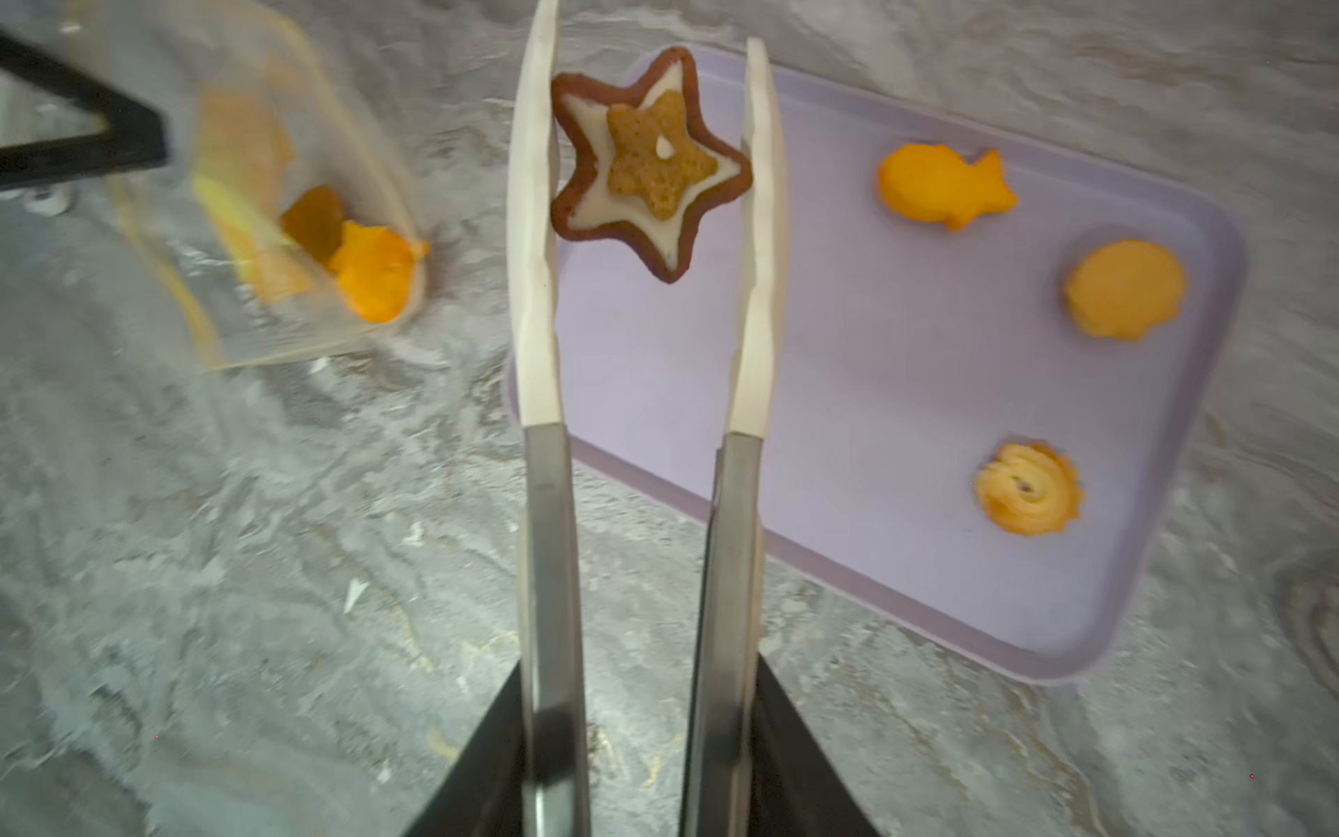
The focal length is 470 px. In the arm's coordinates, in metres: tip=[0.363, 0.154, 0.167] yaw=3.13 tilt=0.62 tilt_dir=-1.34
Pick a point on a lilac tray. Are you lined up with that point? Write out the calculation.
Lilac tray: at (870, 405)
Going straight down, the gripper lands at: (703, 559)
Gap right in the image ≈ 0.084 m
Gap up in the image ≈ 0.075 m
Image right, in the arm's axes = (cos(yaw), sin(yaw)) = (cos(3.13), sin(3.13)) = (-1.000, 0.012)
Image up, in the arm's axes = (-sin(yaw), cos(yaw)) = (-0.012, -1.000)
Move = gap right × image right + gap up × image up = 0.084 × (-1.000, 0.012) + 0.075 × (-0.012, -1.000) = (-0.085, -0.074) m
New position = tip + move = (0.363, 0.154) + (-0.085, -0.074) = (0.278, 0.080) m
Length of the move = √((-0.085)² + (-0.074)²) = 0.113 m
Lined up (within 0.02 m)? 0.113 ≥ 0.02, so no
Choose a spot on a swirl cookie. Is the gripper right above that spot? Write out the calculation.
Swirl cookie: at (1029, 489)
Going straight down, the gripper lands at: (703, 559)
Gap right in the image ≈ 0.153 m
Gap up in the image ≈ 0.037 m
Image right, in the arm's axes = (cos(yaw), sin(yaw)) = (cos(3.13), sin(3.13)) = (-1.000, 0.012)
Image up, in the arm's axes = (-sin(yaw), cos(yaw)) = (-0.012, -1.000)
Move = gap right × image right + gap up × image up = 0.153 × (-1.000, 0.012) + 0.037 × (-0.012, -1.000) = (-0.153, -0.035) m
New position = tip + move = (0.363, 0.154) + (-0.153, -0.035) = (0.210, 0.119) m
Length of the move = √((-0.153)² + (-0.035)²) = 0.157 m
Lined up (within 0.02 m)? 0.157 ≥ 0.02, so no
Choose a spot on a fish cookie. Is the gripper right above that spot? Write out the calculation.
Fish cookie: at (941, 185)
Going straight down, the gripper lands at: (703, 559)
Gap right in the image ≈ 0.116 m
Gap up in the image ≈ 0.171 m
Image right, in the arm's axes = (cos(yaw), sin(yaw)) = (cos(3.13), sin(3.13)) = (-1.000, 0.012)
Image up, in the arm's axes = (-sin(yaw), cos(yaw)) = (-0.012, -1.000)
Move = gap right × image right + gap up × image up = 0.116 × (-1.000, 0.012) + 0.171 × (-0.012, -1.000) = (-0.118, -0.170) m
New position = tip + move = (0.363, 0.154) + (-0.118, -0.170) = (0.245, -0.016) m
Length of the move = √((-0.118)² + (-0.170)²) = 0.207 m
Lined up (within 0.02 m)? 0.207 ≥ 0.02, so no
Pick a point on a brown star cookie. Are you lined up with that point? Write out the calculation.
Brown star cookie: at (648, 162)
Going straight down, the gripper lands at: (703, 559)
Gap right in the image ≈ -0.006 m
Gap up in the image ≈ 0.109 m
Image right, in the arm's axes = (cos(yaw), sin(yaw)) = (cos(3.13), sin(3.13)) = (-1.000, 0.012)
Image up, in the arm's axes = (-sin(yaw), cos(yaw)) = (-0.012, -1.000)
Move = gap right × image right + gap up × image up = -0.006 × (-1.000, 0.012) + 0.109 × (-0.012, -1.000) = (0.005, -0.109) m
New position = tip + move = (0.363, 0.154) + (0.005, -0.109) = (0.368, 0.045) m
Length of the move = √(0.005² + (-0.109)²) = 0.109 m
Lined up (within 0.02 m)? 0.109 ≥ 0.02, so no
